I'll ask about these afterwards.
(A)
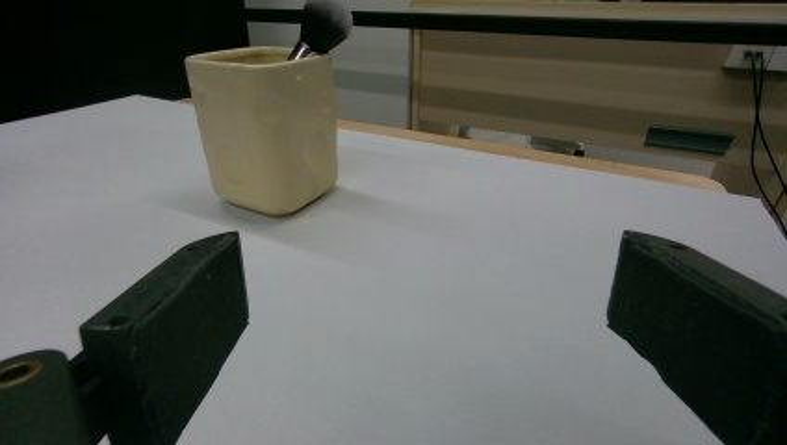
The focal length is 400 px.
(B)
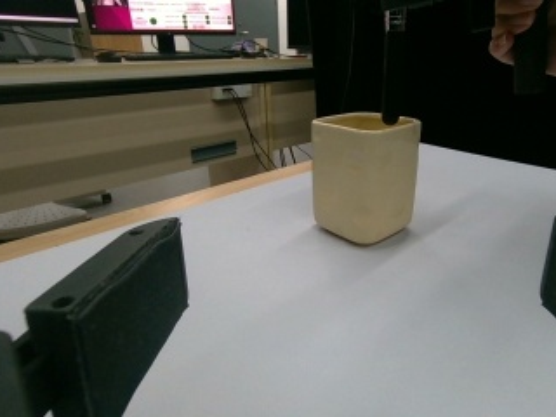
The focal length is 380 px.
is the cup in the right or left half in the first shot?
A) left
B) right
A

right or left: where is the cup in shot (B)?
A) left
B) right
B

